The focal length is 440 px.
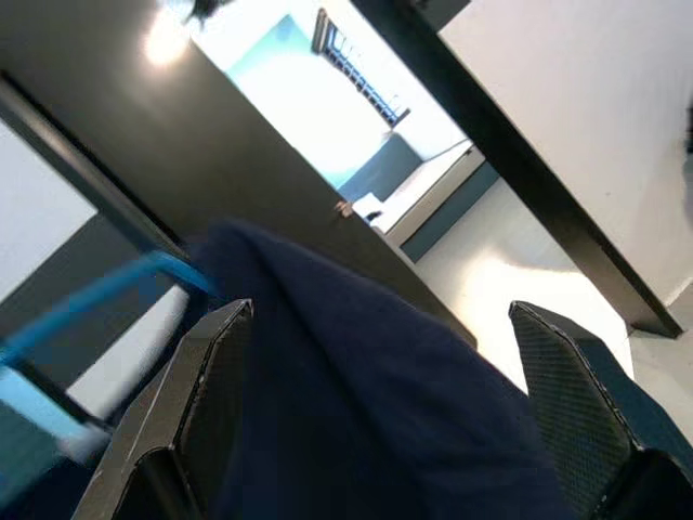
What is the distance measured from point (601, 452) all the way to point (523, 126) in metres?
0.975

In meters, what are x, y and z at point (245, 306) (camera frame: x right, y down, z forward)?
(-0.024, 0.014, 0.105)

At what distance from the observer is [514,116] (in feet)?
3.075

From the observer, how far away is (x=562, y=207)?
37.63 inches

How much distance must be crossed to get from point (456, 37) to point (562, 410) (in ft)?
3.231

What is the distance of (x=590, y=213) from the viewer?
95.1cm

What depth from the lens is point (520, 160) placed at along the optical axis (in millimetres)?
963

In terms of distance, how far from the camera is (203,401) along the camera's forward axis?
0.076m

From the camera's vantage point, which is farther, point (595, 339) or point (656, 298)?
point (656, 298)

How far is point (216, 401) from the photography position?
8.2 centimetres

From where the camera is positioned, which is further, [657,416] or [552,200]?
[552,200]

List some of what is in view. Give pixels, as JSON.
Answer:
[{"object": "shirt", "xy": [368, 368]}]

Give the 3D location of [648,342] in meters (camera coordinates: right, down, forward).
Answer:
(0.699, 0.219, 1.010)

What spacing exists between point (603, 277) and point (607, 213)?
153mm

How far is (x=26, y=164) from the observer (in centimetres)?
95.7

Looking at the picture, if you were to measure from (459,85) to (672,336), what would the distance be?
28.43 inches

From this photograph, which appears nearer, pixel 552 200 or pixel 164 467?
pixel 164 467

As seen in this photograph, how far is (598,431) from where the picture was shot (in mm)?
74
